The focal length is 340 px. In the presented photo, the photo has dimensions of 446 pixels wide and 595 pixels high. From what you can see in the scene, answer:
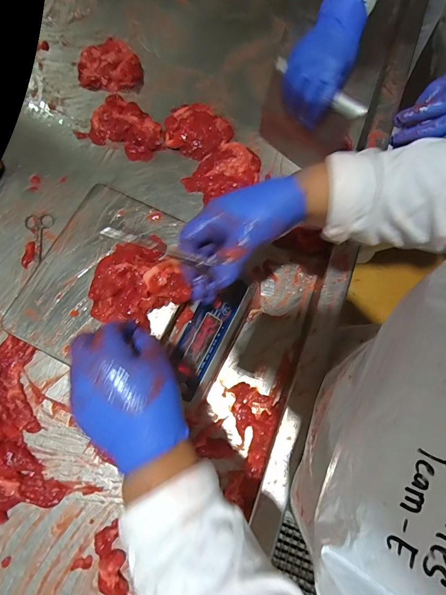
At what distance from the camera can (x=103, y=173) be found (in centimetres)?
61.7

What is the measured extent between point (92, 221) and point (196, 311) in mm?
183

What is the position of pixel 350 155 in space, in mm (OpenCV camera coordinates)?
(130, -145, 347)

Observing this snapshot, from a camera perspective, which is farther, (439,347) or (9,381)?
(9,381)

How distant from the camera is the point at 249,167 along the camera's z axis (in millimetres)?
598

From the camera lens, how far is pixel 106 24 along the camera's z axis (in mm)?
727

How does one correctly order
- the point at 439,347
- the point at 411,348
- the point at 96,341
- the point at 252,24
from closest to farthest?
the point at 439,347 → the point at 411,348 → the point at 96,341 → the point at 252,24

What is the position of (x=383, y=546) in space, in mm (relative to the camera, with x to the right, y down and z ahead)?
(79, 123, 167)

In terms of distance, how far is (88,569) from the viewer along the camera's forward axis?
453 mm

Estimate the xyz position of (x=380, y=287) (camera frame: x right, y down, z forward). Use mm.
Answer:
(596, -38, 1286)

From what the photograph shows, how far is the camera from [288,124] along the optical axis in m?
0.59

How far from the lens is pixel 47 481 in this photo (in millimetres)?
483

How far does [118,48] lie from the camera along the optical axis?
2.214 feet

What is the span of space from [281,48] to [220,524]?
2.560 feet

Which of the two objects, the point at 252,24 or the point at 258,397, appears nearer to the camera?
the point at 258,397

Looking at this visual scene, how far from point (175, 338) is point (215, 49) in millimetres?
610

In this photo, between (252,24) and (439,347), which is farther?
(252,24)

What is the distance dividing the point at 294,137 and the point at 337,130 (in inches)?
2.86

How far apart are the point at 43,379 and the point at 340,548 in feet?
1.57

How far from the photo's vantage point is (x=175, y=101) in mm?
670

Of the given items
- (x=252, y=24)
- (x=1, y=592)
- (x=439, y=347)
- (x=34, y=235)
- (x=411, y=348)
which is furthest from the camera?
(x=252, y=24)

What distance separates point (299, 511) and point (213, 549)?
0.645ft

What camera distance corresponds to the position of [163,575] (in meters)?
0.23
